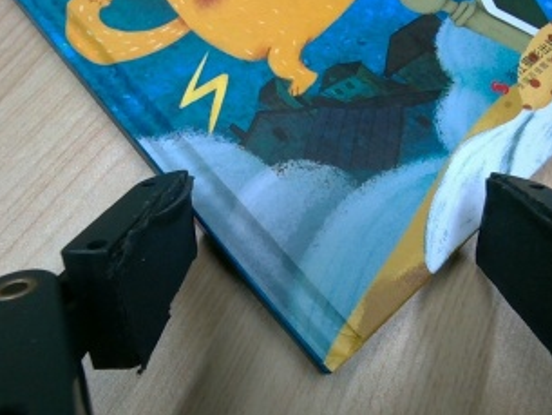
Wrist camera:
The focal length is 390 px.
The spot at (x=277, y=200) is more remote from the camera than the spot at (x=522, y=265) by 0.024 m.
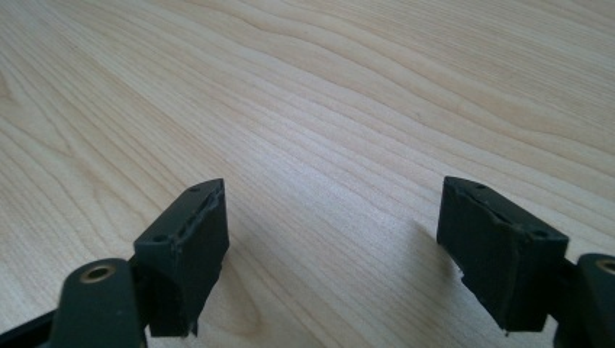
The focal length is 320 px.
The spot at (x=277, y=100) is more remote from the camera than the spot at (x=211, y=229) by 0.064 m.
